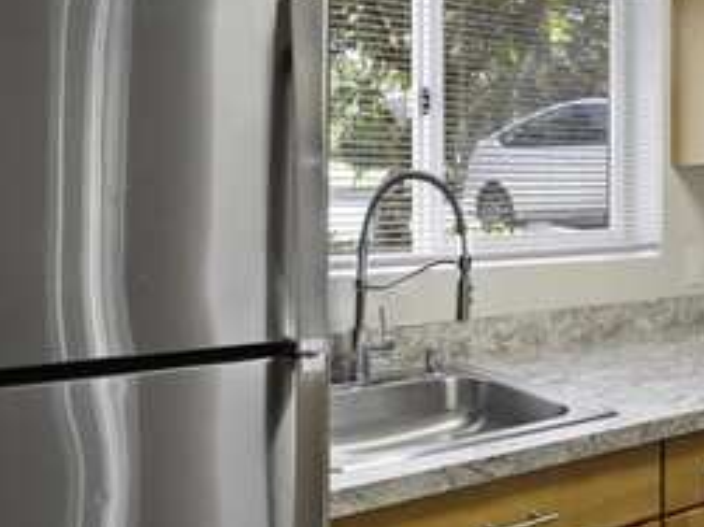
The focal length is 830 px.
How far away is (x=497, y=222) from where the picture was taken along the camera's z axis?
2318 millimetres

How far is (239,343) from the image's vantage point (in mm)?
1045

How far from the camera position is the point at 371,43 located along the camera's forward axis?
2.09 metres

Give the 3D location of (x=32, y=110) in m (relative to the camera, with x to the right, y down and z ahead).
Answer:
(-0.34, -0.16, 0.90)

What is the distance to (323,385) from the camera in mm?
1104

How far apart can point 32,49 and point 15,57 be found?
0.02 m

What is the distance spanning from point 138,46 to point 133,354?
13.8 inches

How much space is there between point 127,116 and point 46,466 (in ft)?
1.28

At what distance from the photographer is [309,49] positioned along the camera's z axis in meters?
1.06

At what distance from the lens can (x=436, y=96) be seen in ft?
7.17

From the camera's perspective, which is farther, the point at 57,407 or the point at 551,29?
the point at 551,29

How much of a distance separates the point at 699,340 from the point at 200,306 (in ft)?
6.20

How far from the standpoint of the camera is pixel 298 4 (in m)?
1.04

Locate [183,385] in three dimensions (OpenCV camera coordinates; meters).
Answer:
(-0.19, 0.14, 1.01)

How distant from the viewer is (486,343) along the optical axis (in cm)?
222

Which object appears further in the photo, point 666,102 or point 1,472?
point 666,102

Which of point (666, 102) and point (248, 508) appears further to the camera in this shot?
point (666, 102)

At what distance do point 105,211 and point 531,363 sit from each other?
148 cm

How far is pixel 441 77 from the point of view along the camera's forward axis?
219 centimetres

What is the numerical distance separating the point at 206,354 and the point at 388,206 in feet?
3.85

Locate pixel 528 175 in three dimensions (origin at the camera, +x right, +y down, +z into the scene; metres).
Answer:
(0.52, -0.26, 2.38)
